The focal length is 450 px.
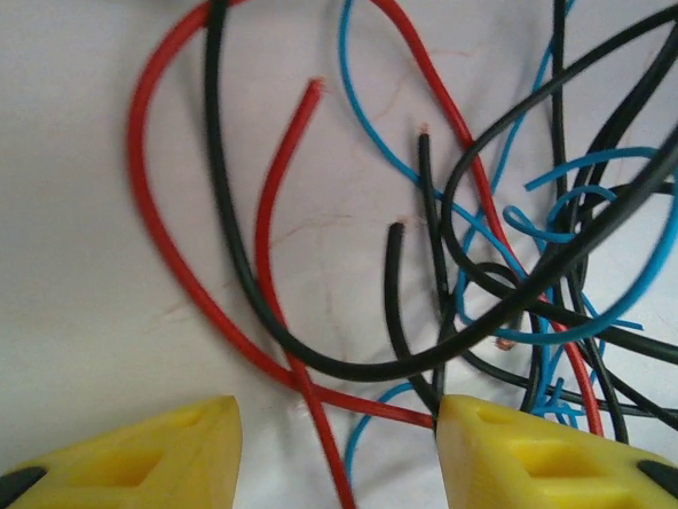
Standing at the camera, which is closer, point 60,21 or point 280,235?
point 60,21

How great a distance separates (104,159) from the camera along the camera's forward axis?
7.8cm

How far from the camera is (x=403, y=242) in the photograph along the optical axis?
11.6 centimetres

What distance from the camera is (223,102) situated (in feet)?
0.291

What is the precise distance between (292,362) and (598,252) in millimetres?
128

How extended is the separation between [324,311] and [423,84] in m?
0.063

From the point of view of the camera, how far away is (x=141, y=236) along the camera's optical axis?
0.083m

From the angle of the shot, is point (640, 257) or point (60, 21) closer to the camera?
point (60, 21)

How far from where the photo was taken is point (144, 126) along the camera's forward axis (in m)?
0.081

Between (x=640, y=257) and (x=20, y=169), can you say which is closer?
(x=20, y=169)

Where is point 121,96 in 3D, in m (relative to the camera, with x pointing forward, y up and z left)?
(0.079, 0.028, 0.039)

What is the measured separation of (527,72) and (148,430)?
5.42 inches

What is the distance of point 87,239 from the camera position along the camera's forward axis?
3.08 inches

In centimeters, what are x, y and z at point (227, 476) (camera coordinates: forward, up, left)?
(8.4, -4.2, 2.1)

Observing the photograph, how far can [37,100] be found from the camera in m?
0.072

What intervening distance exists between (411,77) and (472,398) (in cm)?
7.7

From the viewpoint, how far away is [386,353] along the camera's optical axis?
0.382 ft
